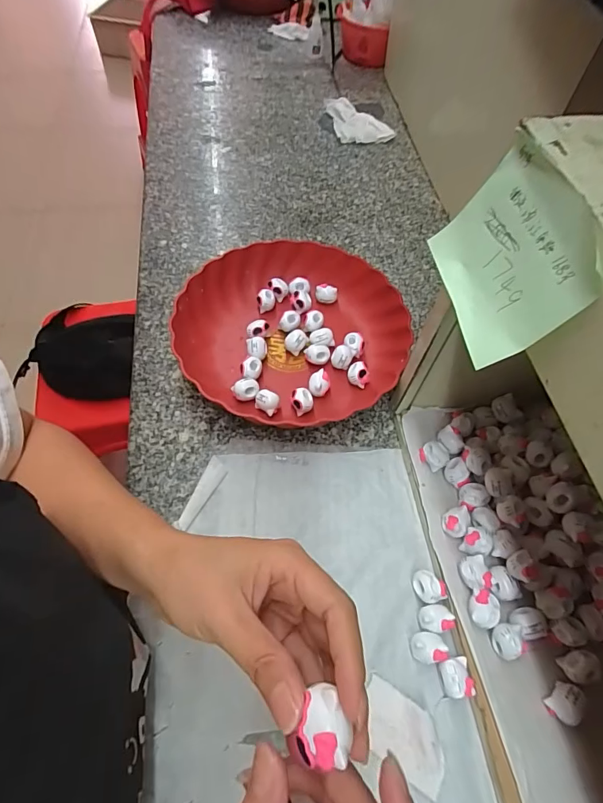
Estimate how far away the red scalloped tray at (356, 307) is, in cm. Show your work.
Opposite edges: (170, 333), (413, 333)
Actual size ≈ 26.5 cm
Size in the image = 413 − 170 = 243 px
Focal length ≈ 420 px
Distance from the camera = focal length × actual size ÷ size in the image = 420 × 26.5 ÷ 243 = 45.8 cm
